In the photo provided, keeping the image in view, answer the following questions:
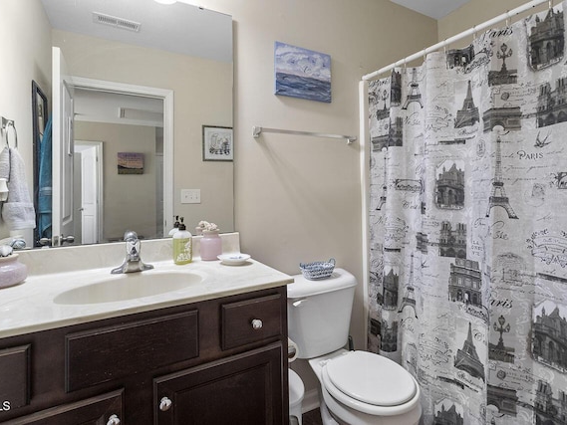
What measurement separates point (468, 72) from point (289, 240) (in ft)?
3.90

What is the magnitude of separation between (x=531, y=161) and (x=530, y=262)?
0.40 meters

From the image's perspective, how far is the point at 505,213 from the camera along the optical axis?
124 cm

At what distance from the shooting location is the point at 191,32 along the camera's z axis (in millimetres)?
1448

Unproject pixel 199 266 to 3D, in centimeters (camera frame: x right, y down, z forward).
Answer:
(-34, 22, 130)

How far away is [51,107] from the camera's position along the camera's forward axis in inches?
47.8

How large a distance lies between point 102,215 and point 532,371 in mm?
1868

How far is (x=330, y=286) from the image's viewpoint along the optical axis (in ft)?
5.03

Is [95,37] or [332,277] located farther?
[332,277]

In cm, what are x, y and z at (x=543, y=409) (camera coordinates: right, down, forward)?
(102, 77, 117)

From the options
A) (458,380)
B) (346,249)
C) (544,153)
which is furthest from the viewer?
(346,249)

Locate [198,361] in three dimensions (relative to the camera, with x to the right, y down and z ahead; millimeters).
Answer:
(-249, 443, 928)

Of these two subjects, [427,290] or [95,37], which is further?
[427,290]

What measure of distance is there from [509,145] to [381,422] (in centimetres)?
121

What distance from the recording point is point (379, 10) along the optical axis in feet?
6.49

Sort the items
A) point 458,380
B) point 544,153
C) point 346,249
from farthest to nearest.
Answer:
point 346,249
point 458,380
point 544,153

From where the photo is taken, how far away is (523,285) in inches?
47.9

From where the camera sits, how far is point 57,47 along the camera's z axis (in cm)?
123

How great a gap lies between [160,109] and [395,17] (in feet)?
5.48

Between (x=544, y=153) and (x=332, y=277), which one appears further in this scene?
(x=332, y=277)

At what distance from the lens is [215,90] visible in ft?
4.91

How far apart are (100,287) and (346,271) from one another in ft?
4.06

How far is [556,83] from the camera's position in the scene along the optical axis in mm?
1121
